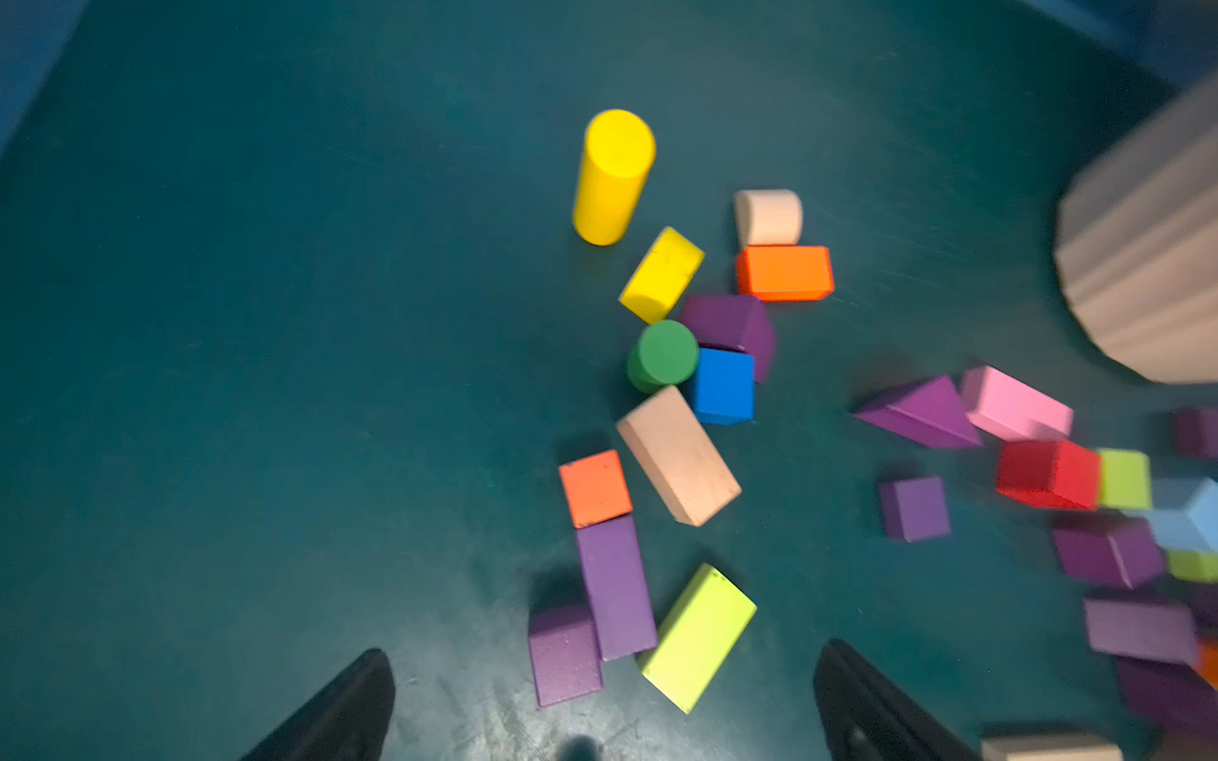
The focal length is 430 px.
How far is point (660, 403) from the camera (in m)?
0.204
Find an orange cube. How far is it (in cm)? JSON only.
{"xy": [595, 487], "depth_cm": 21.0}
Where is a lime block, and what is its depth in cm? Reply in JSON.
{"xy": [698, 637], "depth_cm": 20.9}
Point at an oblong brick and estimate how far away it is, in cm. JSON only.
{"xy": [616, 585], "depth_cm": 20.5}
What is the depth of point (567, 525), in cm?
22.0
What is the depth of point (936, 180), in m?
0.278
